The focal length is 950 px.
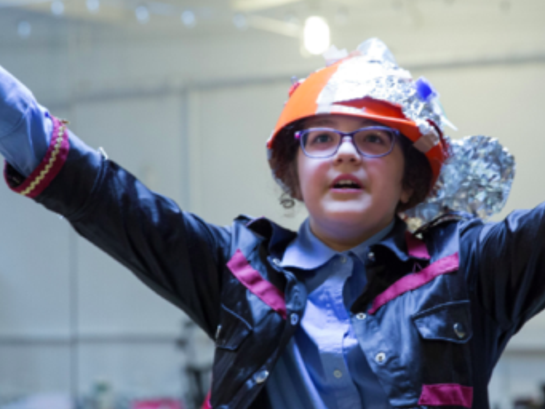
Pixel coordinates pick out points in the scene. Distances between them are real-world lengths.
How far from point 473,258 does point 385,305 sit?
14 centimetres

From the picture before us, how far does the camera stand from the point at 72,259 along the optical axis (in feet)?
13.8

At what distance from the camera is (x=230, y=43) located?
381 centimetres

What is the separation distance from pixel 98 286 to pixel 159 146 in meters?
0.67

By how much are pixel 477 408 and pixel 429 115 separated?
438 mm

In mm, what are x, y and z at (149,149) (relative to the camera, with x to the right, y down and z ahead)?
(-501, -225, 3960)

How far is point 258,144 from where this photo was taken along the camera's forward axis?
3684 millimetres

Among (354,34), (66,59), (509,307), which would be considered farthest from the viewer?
(66,59)

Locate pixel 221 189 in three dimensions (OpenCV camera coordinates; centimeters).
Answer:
(-20, -6, 372)

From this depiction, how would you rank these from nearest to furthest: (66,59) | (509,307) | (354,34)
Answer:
1. (509,307)
2. (354,34)
3. (66,59)

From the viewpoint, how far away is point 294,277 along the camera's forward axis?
138 cm

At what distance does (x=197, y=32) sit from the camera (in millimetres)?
3883

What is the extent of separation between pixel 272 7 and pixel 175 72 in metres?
0.51

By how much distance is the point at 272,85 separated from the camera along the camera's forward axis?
3661 mm

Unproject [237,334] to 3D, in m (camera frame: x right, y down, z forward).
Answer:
(-0.05, 0.18, 1.33)

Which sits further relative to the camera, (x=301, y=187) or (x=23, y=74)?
(x=23, y=74)

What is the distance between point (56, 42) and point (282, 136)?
2.97 meters

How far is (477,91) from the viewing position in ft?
10.9

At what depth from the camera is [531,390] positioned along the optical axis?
3.42 meters

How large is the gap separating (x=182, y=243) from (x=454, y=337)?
1.35 ft

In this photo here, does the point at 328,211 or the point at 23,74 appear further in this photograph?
the point at 23,74

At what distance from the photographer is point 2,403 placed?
4.34 m

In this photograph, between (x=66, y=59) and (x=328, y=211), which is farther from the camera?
(x=66, y=59)
